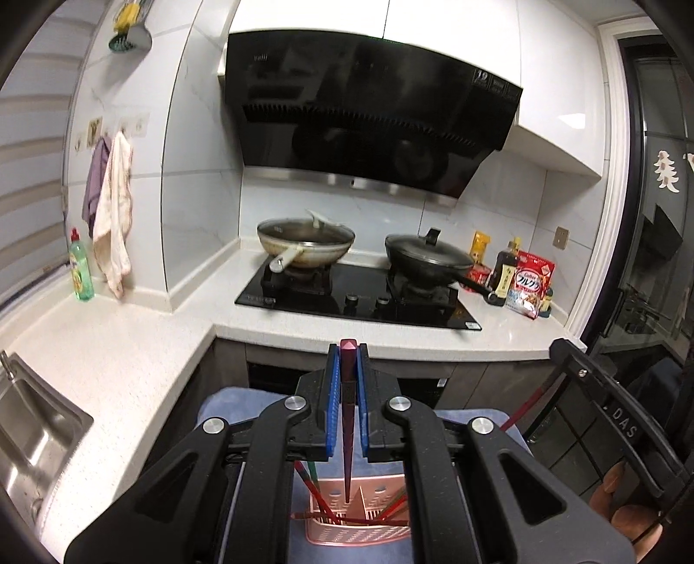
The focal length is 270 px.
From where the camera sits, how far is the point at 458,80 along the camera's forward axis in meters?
0.55

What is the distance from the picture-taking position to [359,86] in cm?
60.2

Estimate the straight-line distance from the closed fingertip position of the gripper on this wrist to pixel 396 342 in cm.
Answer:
56.2

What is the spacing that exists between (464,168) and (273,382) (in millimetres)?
990

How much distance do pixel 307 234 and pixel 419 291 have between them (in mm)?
431

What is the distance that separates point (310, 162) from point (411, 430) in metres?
1.00

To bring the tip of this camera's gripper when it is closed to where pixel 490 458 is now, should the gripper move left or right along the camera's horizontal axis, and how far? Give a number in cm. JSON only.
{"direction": "right", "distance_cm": 3.8}

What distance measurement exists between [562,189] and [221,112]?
1471 millimetres

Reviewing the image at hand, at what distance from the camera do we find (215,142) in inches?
27.35

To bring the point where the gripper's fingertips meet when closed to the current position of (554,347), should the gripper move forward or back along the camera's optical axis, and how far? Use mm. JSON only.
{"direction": "forward", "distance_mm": 21}

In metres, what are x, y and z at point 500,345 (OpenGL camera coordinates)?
(0.468, -0.195, -0.709)

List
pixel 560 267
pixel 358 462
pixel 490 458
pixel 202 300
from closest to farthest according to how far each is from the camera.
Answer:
pixel 490 458 → pixel 358 462 → pixel 202 300 → pixel 560 267

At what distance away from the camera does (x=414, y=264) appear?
31.58 inches

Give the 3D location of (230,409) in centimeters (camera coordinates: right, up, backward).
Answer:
(-23.2, -25.2, -44.8)

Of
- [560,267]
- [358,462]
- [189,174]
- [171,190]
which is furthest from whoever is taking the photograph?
[560,267]

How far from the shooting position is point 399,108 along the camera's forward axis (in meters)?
0.65

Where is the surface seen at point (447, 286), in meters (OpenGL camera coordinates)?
(0.346, -0.016, -0.882)

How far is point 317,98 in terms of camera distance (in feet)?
2.08

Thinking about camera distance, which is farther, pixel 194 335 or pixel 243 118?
pixel 243 118

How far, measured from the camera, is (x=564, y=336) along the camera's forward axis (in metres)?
0.80

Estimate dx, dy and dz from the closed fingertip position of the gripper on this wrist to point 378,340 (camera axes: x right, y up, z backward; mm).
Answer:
(76, -114, -535)

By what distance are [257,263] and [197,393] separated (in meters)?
0.59

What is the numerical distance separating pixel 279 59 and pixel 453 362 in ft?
3.29

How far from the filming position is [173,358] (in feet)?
1.50

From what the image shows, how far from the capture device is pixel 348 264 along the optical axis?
44.60 inches

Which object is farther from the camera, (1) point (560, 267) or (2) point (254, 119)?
(1) point (560, 267)

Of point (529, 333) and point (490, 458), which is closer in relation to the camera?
point (490, 458)
